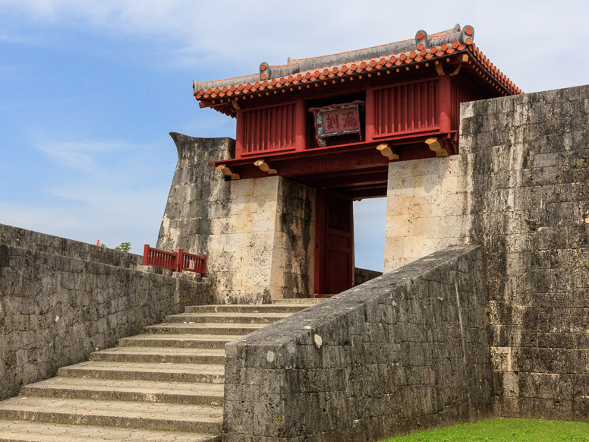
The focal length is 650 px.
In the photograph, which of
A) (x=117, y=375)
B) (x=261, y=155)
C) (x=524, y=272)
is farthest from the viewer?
(x=261, y=155)

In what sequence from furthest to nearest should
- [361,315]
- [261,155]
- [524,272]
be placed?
[261,155] → [524,272] → [361,315]

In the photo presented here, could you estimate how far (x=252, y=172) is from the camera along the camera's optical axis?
12477mm

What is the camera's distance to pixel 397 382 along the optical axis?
7.24 metres

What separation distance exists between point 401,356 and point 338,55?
631cm

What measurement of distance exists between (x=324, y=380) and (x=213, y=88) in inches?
301

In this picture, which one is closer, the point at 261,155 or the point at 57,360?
the point at 57,360

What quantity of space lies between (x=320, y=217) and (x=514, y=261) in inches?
173

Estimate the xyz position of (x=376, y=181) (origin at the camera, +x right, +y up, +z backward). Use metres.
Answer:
(1.62, 0.79, -12.91)

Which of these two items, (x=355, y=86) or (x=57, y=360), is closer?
(x=57, y=360)

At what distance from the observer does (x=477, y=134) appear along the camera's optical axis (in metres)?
10.6

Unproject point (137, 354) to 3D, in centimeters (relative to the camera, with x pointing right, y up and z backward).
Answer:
(-215, -181, -879)

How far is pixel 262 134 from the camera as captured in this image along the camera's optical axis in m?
12.4

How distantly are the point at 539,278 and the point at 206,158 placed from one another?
686 cm

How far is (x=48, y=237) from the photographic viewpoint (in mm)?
10088

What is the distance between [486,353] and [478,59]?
471cm

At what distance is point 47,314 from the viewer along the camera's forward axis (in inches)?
336

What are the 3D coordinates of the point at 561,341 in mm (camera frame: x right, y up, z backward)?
(3904, -1761, -9508)

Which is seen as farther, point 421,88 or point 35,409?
point 421,88

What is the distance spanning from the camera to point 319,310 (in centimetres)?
673

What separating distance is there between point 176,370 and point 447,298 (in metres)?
3.74

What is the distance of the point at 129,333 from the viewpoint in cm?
995

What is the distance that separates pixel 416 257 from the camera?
420 inches
